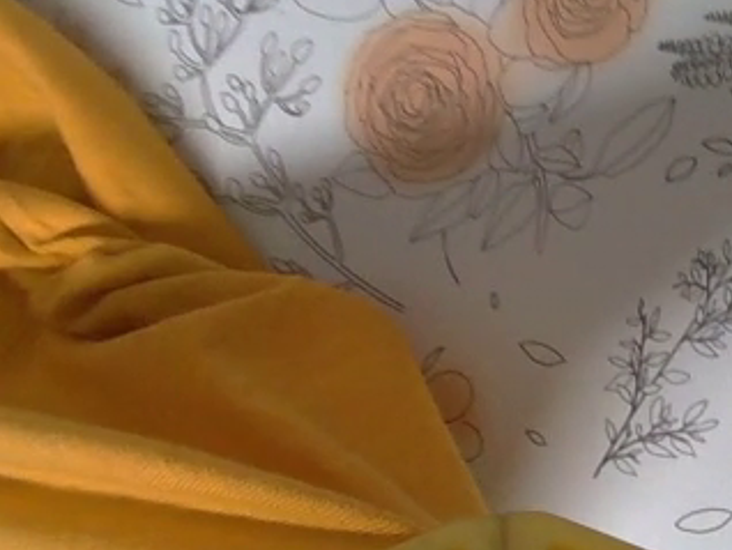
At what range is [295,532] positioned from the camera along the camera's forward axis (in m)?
0.157

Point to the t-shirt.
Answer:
(28, 424)

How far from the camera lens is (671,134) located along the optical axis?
6.61 inches

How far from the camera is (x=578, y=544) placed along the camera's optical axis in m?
0.082

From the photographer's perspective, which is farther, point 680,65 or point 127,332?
point 127,332

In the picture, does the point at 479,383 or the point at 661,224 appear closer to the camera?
the point at 661,224

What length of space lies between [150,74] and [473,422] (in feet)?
0.396

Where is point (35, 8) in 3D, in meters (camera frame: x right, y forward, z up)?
(-0.090, 0.256, 0.074)

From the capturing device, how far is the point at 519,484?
0.621 ft

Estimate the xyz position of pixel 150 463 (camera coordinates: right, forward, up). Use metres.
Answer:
(-0.037, 0.165, -0.033)

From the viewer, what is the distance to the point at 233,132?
22.3 cm

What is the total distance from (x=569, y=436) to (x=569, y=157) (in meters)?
0.057

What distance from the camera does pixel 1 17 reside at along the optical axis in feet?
0.774

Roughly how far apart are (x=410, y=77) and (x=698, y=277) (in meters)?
0.076

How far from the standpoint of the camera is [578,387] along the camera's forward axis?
18.1 centimetres

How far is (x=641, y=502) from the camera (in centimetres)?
17.6

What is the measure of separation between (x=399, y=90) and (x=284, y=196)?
0.127ft

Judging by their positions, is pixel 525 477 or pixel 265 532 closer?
pixel 265 532
